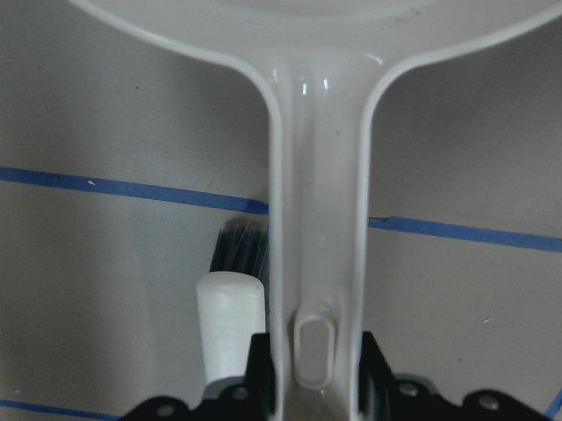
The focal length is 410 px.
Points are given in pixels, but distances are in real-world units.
pixel 277,108 → pixel 387,149 length ... 112 mm
pixel 387,149 range from camera ... 231 mm
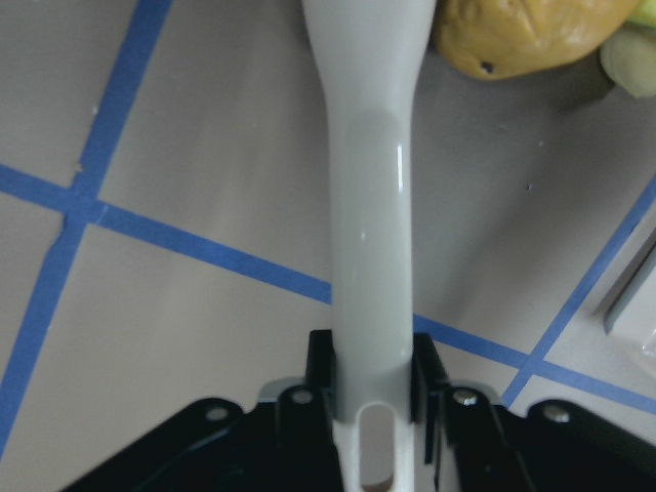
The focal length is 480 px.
pixel 199,455 → pixel 16,256 length ... 134 mm
pixel 354,437 range from camera ... 139 mm
